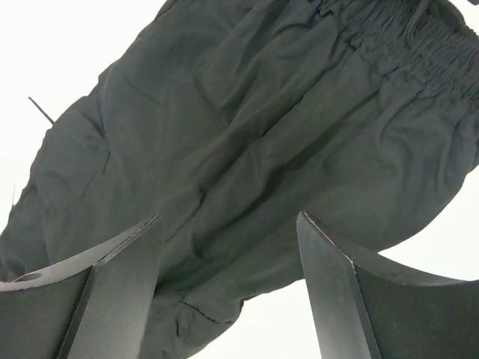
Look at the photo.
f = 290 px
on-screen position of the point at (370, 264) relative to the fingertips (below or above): below
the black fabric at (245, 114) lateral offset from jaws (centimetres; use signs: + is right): 1
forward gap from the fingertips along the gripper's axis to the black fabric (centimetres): 13
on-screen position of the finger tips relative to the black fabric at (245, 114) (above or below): below
